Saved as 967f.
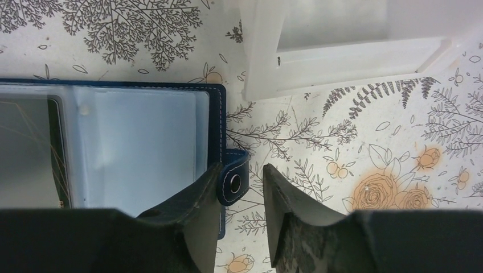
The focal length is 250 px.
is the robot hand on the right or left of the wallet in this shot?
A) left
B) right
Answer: B) right
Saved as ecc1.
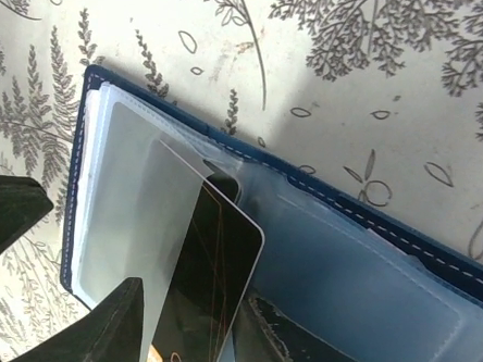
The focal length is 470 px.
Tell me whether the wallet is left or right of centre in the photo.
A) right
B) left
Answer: A) right
